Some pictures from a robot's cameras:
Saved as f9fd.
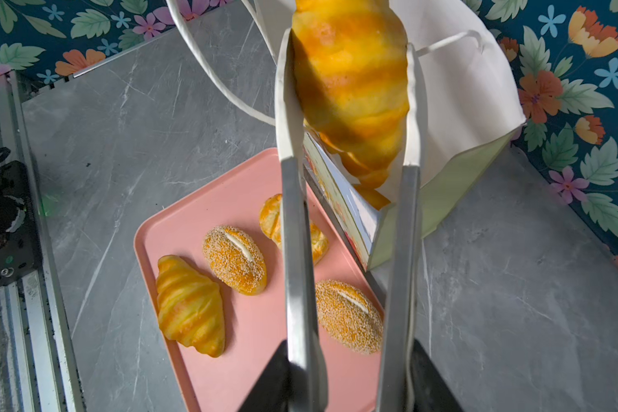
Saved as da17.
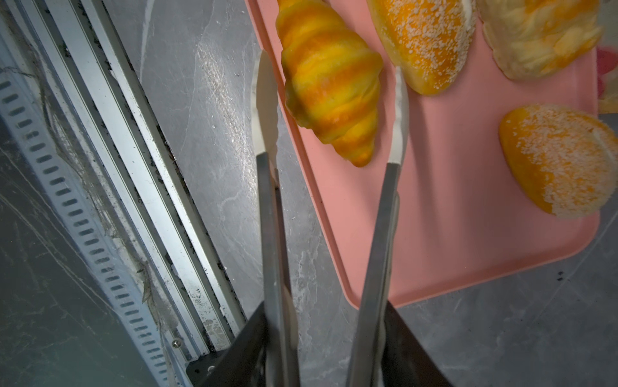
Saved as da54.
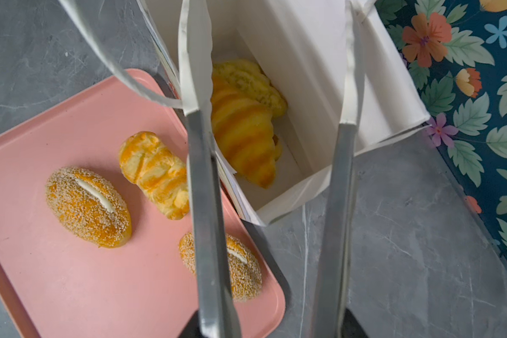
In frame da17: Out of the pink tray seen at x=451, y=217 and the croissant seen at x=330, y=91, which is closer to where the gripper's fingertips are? croissant
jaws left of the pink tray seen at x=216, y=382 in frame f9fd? Nope
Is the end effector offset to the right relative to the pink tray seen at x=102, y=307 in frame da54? Yep
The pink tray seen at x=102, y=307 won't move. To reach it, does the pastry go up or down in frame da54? down
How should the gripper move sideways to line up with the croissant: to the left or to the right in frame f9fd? left
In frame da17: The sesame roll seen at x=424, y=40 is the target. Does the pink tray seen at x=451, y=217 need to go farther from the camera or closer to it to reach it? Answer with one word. closer
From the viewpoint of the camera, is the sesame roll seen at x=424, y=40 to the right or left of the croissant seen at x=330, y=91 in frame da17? right
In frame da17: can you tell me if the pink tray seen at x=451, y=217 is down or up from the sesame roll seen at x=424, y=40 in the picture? down
